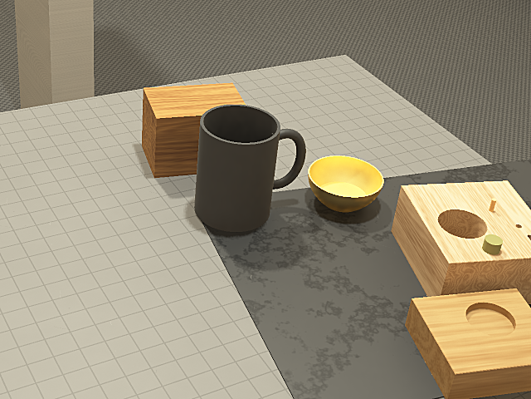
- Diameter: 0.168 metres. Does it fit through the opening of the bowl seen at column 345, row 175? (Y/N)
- N
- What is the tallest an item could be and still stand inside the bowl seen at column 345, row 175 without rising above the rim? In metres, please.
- about 0.025 metres
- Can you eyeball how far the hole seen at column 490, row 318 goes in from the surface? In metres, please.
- about 0.007 metres
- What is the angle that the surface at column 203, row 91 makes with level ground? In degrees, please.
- about 0 degrees
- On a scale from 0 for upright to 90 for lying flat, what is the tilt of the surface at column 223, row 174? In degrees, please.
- about 0 degrees
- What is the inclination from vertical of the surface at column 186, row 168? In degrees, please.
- about 0 degrees
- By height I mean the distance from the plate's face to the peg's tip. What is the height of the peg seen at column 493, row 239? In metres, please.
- about 0.011 metres
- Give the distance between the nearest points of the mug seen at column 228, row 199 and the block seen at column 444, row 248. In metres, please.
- about 0.103 metres
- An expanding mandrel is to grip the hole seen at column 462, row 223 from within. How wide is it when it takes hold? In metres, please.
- about 0.047 metres
